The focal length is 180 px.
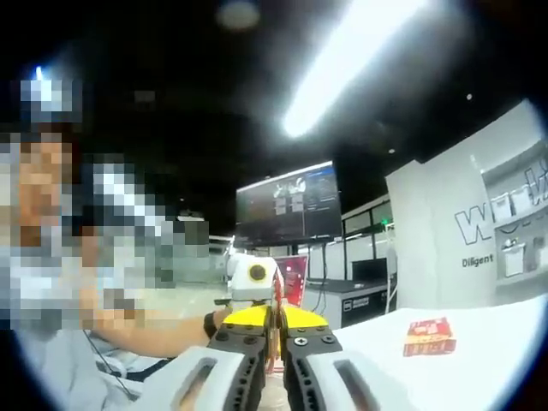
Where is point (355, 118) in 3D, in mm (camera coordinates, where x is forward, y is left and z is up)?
(1778, -977, 1244)

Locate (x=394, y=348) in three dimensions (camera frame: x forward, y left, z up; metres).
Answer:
(0.415, -0.421, -0.448)

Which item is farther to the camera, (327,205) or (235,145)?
(235,145)

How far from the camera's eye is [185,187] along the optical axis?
3373 mm

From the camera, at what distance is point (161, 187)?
330.0 centimetres

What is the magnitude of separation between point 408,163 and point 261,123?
2367 mm

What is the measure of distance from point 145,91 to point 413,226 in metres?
3.98

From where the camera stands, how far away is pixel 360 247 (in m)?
4.11

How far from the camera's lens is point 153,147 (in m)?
2.22

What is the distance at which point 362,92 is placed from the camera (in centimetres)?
140.6

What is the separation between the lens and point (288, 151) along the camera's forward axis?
8.253 ft

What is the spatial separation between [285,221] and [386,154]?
7.945 feet

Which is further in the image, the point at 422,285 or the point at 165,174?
the point at 165,174

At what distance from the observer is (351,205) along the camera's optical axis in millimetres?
4080

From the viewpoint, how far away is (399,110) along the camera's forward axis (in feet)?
4.78

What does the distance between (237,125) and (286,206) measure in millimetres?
1746

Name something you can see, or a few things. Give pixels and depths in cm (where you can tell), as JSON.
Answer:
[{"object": "large wall screen", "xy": [287, 204], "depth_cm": 84.6}, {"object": "red packet", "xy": [430, 336]}]

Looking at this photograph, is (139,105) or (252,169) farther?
(252,169)
